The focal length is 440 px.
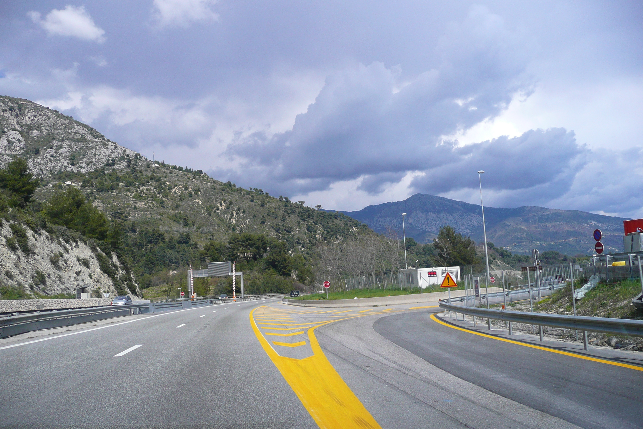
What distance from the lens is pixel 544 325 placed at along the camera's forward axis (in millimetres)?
10930

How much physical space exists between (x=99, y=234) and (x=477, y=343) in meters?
63.3

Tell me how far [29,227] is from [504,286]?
45.3m

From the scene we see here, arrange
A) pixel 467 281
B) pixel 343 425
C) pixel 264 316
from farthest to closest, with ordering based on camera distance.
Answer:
pixel 467 281, pixel 264 316, pixel 343 425

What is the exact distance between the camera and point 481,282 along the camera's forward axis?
3088 cm

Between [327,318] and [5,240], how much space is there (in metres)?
34.2

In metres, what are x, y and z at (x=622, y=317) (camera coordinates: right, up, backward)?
(9.35, -3.20, -13.55)

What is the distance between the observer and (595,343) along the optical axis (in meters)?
11.6

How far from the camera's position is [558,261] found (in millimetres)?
47719

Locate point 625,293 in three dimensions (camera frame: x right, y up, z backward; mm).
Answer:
(10522, -2742, -15094)

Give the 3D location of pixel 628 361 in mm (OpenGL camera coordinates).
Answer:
(5628, -2685, -8000)

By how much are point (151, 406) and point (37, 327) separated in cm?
1353

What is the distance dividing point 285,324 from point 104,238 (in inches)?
2155

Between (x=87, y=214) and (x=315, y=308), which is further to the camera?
(x=87, y=214)

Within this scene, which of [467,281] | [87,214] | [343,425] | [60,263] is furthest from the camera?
[87,214]

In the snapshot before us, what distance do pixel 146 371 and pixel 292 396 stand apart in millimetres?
3109

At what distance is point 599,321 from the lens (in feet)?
27.8

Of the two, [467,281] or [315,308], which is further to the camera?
[315,308]

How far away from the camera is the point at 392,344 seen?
11.0 m

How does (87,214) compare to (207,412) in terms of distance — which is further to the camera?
(87,214)

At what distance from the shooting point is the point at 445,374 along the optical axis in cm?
718

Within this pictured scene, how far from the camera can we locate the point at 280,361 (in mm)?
8680

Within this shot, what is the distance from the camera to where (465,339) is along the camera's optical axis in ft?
39.4
